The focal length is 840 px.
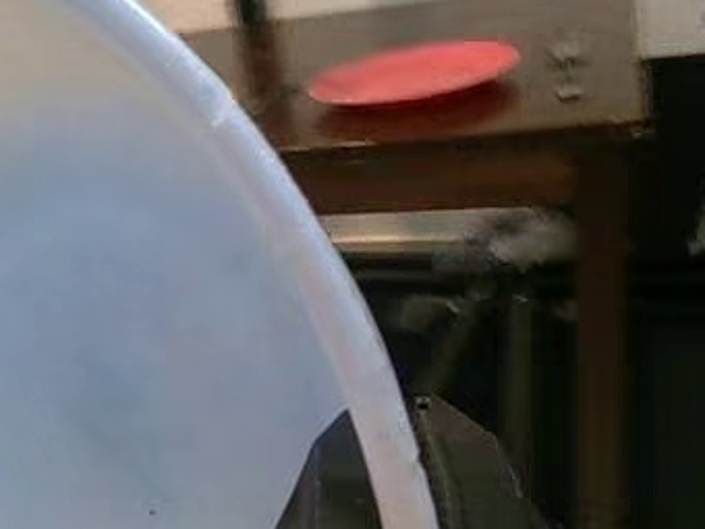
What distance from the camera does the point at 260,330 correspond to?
10.5cm

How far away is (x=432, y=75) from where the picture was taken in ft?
2.67

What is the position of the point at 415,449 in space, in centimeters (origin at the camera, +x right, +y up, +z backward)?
(0.5, -1.5, -7.0)

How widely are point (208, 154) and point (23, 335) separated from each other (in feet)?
0.24

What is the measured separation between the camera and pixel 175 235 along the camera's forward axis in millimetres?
108

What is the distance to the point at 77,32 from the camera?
0.09 meters

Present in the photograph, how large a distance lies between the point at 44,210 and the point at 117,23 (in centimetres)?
5.8

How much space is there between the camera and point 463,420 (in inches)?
3.46

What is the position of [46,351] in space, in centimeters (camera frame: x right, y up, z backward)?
(-4.8, -1.4, -12.7)

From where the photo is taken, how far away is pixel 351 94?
31.64 inches

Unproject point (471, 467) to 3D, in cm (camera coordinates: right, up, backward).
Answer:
(1.2, -2.0, -8.1)

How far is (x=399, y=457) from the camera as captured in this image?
2.71 inches

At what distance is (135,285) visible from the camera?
0.12 meters

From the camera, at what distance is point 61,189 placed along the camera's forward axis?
11.5 cm

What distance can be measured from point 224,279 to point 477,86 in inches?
28.08
